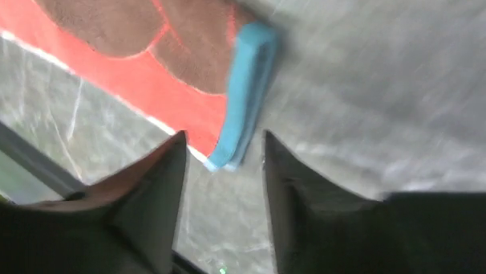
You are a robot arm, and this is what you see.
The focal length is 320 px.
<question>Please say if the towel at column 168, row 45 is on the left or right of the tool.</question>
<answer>left</answer>
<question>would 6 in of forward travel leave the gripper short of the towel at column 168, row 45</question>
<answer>no</answer>
